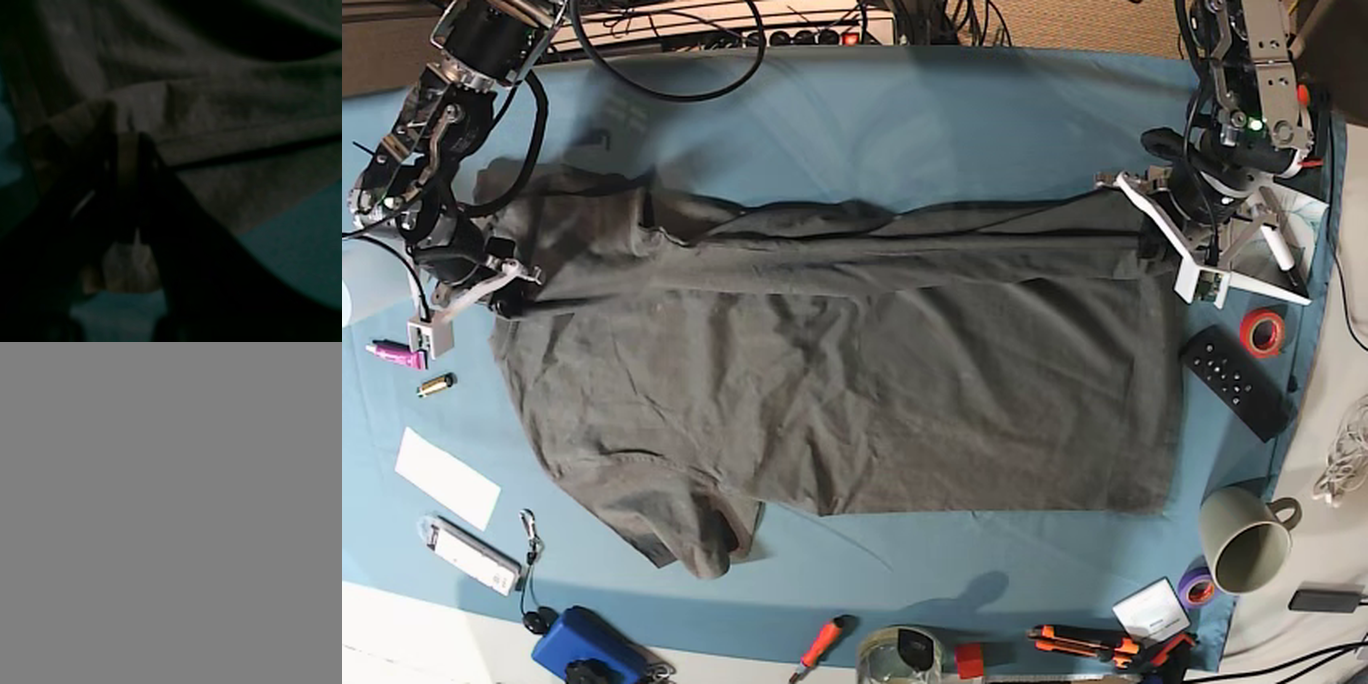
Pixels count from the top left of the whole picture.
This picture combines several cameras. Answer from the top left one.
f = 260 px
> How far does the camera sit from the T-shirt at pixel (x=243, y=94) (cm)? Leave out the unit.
14
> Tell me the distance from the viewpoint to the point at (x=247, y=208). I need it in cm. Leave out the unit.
14
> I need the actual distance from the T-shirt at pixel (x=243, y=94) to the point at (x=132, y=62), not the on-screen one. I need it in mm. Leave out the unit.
59
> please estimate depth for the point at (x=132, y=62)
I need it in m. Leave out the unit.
0.13
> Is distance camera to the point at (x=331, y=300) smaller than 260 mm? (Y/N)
Y
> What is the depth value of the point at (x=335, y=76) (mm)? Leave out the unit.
148
